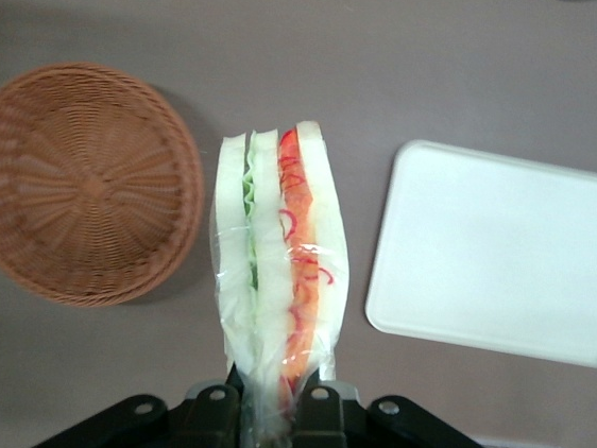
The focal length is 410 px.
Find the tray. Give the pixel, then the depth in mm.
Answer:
[511, 248], 564 mm

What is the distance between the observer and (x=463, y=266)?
0.57 meters

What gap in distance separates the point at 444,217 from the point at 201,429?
517mm

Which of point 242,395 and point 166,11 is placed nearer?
point 242,395

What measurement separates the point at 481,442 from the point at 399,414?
2.041ft

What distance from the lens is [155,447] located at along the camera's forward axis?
0.345 feet

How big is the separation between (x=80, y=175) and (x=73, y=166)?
14 mm

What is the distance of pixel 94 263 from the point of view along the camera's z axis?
0.56m

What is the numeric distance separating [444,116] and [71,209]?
50.8cm

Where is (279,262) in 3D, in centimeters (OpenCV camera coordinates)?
(-0.7, 1.4, 15.0)

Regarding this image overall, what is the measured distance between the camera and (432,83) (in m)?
0.54

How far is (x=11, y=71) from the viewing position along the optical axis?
0.54m

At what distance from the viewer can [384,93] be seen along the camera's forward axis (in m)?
0.54

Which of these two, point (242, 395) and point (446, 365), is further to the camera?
point (446, 365)

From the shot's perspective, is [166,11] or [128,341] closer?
[166,11]

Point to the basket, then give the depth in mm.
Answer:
[81, 181], 544 mm

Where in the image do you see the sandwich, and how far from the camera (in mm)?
(278, 256), 151 mm

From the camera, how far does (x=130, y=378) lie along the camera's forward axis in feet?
1.93

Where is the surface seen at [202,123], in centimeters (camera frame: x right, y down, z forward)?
(-12.5, -13.2, 54.5)

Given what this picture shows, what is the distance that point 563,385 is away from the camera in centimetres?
59.0
